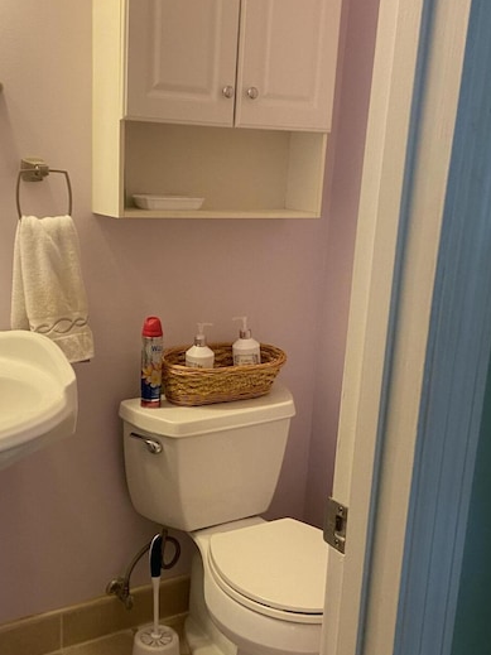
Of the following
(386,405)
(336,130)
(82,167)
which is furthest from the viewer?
(336,130)

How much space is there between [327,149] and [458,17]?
5.42 feet

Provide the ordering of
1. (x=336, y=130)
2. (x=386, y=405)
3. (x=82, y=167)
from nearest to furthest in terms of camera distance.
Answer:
(x=386, y=405)
(x=82, y=167)
(x=336, y=130)

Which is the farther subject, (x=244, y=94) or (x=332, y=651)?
(x=244, y=94)

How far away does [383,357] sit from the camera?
0.87 m

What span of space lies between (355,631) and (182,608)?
163cm

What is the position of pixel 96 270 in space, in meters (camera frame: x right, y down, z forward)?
(-0.37, -0.14, 2.11)

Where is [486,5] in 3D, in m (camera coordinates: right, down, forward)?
(0.21, -0.29, 0.77)

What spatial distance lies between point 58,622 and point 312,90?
155cm

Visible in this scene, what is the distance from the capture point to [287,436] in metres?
2.32

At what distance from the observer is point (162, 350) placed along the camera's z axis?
83.2 inches

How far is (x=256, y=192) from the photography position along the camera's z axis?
2340 mm

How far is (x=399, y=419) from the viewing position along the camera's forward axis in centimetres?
86

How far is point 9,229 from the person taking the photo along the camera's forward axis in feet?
6.40

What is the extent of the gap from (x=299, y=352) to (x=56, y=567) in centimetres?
93

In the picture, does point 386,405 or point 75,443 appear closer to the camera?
point 386,405

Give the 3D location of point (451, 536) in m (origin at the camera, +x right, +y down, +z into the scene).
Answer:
(0.22, 0.22, 0.90)

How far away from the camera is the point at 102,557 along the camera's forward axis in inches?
90.2

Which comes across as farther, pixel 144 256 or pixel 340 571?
pixel 144 256

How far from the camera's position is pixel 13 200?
1947mm

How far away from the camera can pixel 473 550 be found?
94 centimetres

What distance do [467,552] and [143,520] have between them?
1536 millimetres

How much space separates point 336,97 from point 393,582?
178 cm
